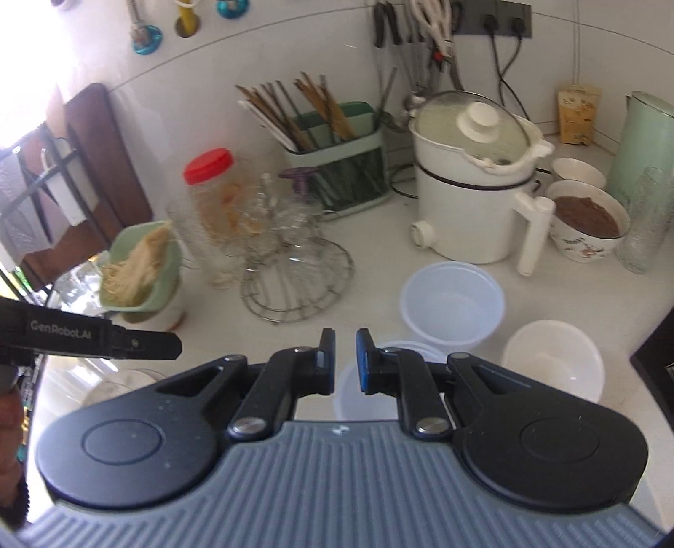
Prompt: Could you estimate how far pixel (109, 112) is from the camera in centimeters?
Response: 38.7cm

Prompt: Find the distance between pixel (188, 11) and pixel (109, 112). Use centimeters.
Response: 21.9cm

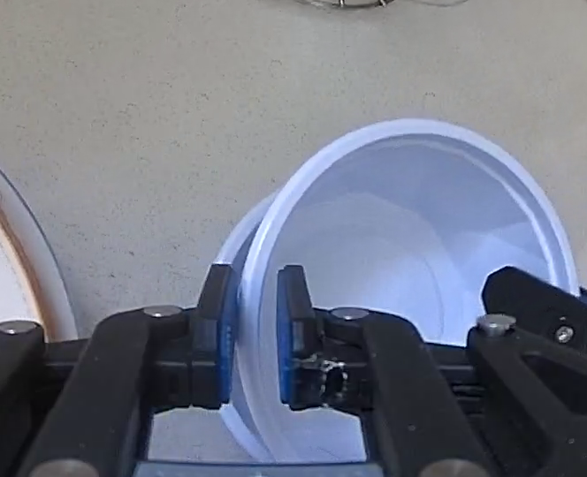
Prompt: Could you estimate how far pixel (104, 353) is from the camera in centimeters?
Response: 9.2cm

Prompt: Find the distance between pixel (499, 238) and pixel (103, 58). Use centimeters.
Response: 17.4cm

